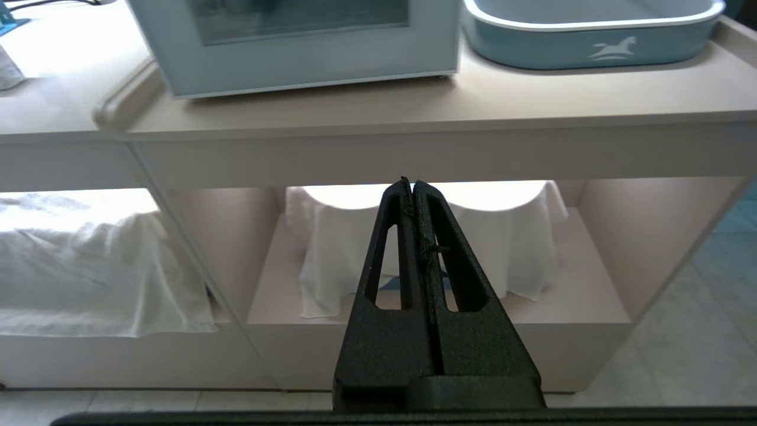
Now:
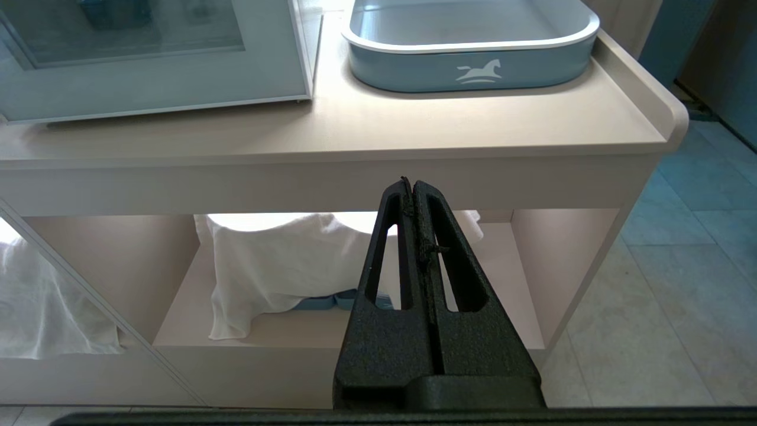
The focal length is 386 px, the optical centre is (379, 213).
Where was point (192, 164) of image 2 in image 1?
[357, 133]
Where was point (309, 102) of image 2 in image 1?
[454, 77]
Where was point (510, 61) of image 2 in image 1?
[645, 38]
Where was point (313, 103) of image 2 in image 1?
[457, 78]
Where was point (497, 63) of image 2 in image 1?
[632, 39]
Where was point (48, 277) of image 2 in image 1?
[150, 257]
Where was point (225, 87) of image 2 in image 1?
[380, 62]
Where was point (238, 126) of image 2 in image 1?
[391, 99]
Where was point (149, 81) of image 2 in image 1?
[312, 56]
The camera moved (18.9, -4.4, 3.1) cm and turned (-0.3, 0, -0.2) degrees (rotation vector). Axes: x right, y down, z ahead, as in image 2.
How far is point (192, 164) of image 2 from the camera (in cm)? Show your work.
Match in image 1: (357, 133)
Lens distortion: small
With the camera's turn undone = (357, 133) rotated by (0.3, 0, 0.2) degrees = (357, 131)
Disparity in x = 357 - 192 = 165 px
Pixels from centre = 357 - 379 = -22 px
Depth = (focal length · move right - pixels from centre · move ahead) / disparity = (386 · 18.9 - (-22) · 3.1) / 165 = (7295.4 - (-68.2)) / 165 = 7363.6 / 165 = 44.6 cm
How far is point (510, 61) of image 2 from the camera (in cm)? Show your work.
Match in image 1: (645, 38)
Lens distortion: small
With the camera's turn undone = (645, 38) rotated by (0.3, 0, 0.2) degrees = (646, 36)
Disparity in x = 646 - 510 = 136 px
Pixels from centre = 646 - 379 = 267 px
Depth = (focal length · move right - pixels from centre · move ahead) / disparity = (386 · 18.9 - 267 · 3.1) / 136 = (7295.4 - 827.7) / 136 = 6467.7 / 136 = 47.6 cm
